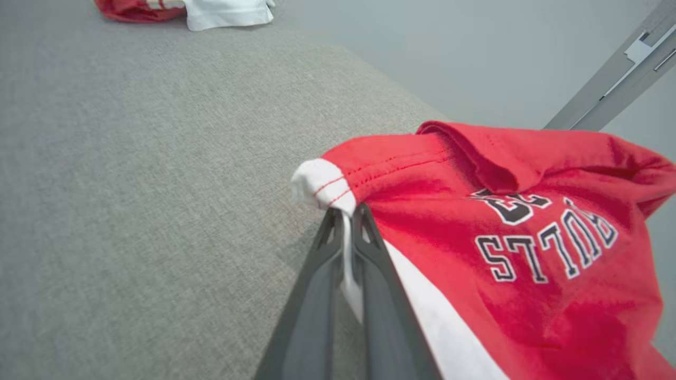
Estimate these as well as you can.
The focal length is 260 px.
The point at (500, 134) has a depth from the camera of 134 millimeters.
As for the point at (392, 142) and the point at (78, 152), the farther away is the point at (78, 152).
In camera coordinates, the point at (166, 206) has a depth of 141 millimeters.
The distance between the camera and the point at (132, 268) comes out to 119 millimeters.
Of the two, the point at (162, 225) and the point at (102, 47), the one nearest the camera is the point at (162, 225).
